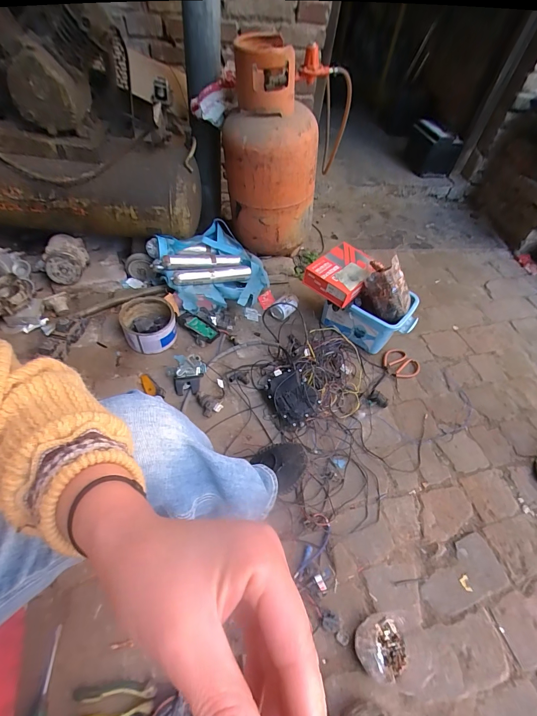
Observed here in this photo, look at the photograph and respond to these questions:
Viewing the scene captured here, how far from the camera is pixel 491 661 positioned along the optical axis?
63.1cm

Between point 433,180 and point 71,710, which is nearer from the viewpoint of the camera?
point 71,710

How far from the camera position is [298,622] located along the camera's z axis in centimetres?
14.2

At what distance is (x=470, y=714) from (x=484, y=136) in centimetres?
207.6

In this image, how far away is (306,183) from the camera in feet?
3.71

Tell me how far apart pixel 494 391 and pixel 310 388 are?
0.59 meters

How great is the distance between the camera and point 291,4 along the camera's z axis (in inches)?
54.15

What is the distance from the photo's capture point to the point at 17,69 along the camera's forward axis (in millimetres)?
731

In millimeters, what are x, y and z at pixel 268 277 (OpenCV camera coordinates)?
(1, -296, 1241)

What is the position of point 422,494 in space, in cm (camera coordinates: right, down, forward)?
(37.4, 33.0, 82.2)

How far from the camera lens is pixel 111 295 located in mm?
1089

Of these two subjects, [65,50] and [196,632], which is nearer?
[196,632]

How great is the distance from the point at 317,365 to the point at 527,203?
130.4 centimetres

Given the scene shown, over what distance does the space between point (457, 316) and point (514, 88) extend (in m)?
1.06

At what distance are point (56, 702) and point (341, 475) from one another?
646 millimetres

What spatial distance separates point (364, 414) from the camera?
0.93 meters

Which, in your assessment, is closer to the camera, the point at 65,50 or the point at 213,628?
the point at 213,628

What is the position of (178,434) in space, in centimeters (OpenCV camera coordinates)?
(-9.8, 8.4, 37.1)

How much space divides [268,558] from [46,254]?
117.2 cm

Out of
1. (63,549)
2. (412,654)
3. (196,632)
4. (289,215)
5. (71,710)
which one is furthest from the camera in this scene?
(289,215)

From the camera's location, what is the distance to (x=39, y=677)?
0.57 meters

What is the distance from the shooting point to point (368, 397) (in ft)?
3.14

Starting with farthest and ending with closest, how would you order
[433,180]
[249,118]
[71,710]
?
[433,180]
[249,118]
[71,710]
